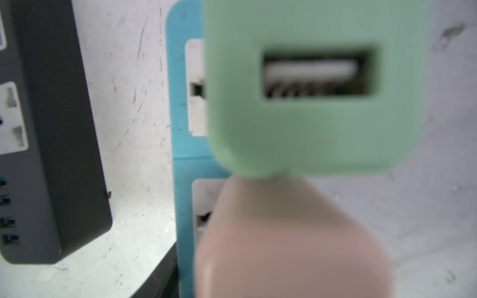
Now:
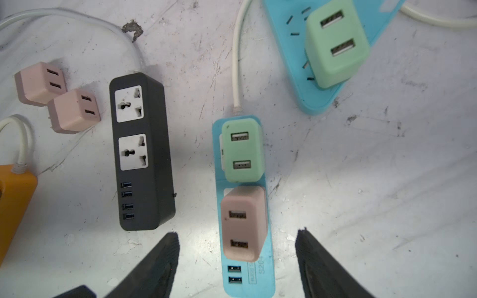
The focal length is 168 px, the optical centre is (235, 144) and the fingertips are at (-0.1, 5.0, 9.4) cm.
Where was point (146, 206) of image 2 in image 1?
[35, 225]
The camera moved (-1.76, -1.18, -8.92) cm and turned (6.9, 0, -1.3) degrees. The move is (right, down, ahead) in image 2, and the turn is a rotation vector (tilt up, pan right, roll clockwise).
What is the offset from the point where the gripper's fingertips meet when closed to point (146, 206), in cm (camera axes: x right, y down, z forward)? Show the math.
Match in image 1: (35, 225)
Lens distortion: small
Corrected for the turn = (35, 225) rotated by (-6.9, 0, 1.3) degrees = (19, 247)
Disparity in x = 19 - 146 = -127 px
Pixels from centre = 19 - 235 = -216 px
Depth = (focal length * move right - pixels from centre * move ahead) / disparity = (168 * (-1.76) - (-216) * (-8.92)) / (-127) = (-295.68 - 1926.72) / (-127) = -2222.4 / (-127) = 17.5 cm
Right of the camera ~ -9.3 cm
Down from the camera ~ 6.1 cm
Offset = (right, down, depth) - fingertips = (-9.3, 6.1, 17.5) - (-0.1, 5.0, 9.4) = (-9.2, 1.1, 8.1) cm
Is that point where the fingertips would close? no
